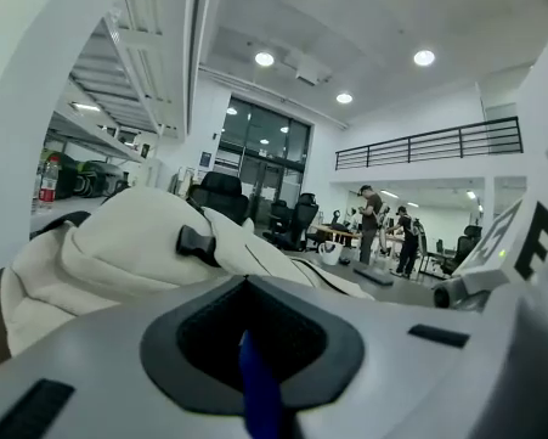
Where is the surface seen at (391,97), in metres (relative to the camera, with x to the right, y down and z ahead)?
(4.397, -4.067, 5.210)

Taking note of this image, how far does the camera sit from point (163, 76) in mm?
2007

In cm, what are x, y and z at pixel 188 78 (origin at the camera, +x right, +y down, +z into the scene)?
(-126.9, -216.5, 210.1)

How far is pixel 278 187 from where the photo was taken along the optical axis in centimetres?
677.9

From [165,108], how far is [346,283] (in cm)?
455.3

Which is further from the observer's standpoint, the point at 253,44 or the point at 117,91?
the point at 253,44

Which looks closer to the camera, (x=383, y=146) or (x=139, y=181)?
(x=139, y=181)

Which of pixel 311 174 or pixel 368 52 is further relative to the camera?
pixel 311 174

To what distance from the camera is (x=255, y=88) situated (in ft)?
17.18

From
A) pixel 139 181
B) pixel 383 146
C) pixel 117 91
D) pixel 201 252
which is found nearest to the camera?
pixel 201 252

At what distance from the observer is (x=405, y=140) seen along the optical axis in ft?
15.82

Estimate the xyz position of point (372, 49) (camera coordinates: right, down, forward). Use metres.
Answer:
(3.081, -4.632, 3.659)

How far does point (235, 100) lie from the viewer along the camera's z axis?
5542 mm

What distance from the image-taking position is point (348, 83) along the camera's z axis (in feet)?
17.20

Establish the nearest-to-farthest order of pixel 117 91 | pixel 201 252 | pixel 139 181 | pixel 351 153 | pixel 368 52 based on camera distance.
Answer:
pixel 201 252 → pixel 117 91 → pixel 139 181 → pixel 368 52 → pixel 351 153

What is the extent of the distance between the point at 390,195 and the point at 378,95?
378.6 cm

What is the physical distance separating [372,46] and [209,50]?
501.7 cm

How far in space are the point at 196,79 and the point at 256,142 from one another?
402.1 cm

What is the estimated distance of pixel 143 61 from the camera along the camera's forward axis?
1587 mm

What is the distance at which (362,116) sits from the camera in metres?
6.33

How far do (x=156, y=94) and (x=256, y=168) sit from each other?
4.16 m

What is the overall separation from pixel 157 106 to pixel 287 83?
15.510ft

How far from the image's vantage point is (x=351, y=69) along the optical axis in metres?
4.64
